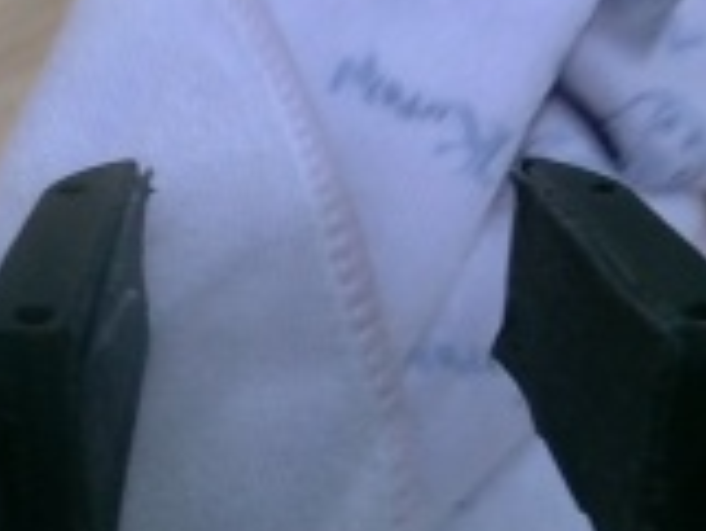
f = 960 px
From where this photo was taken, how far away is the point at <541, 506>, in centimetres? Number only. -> 13.3
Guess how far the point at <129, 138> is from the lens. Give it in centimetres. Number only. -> 11.6
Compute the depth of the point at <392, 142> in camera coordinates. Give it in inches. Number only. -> 4.9
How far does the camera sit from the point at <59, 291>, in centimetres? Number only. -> 7.4
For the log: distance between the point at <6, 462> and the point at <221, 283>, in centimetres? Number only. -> 3.8
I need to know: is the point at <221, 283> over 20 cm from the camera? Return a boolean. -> False
